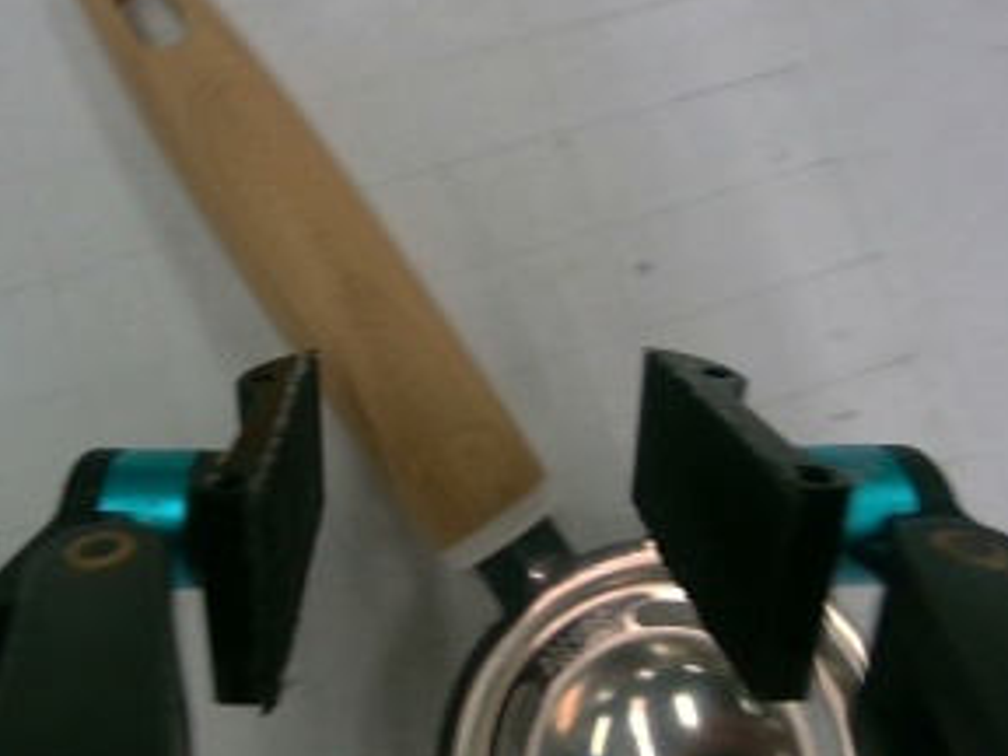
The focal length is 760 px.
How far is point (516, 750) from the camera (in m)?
0.12
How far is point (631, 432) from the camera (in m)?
0.13
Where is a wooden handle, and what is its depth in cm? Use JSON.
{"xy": [302, 232], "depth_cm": 11.5}
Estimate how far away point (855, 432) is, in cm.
13.3
